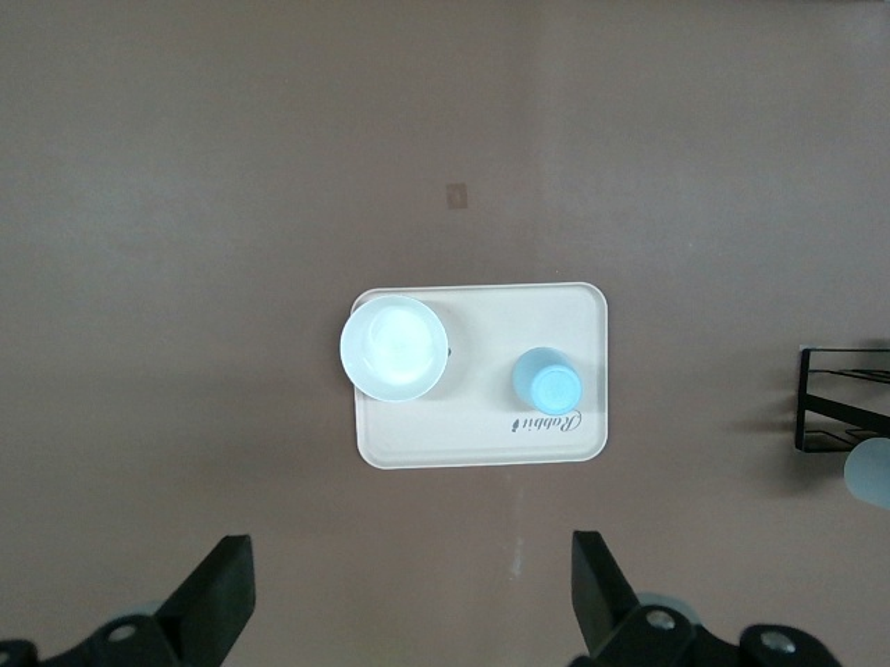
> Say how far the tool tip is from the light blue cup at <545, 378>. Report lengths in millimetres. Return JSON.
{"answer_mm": 424}
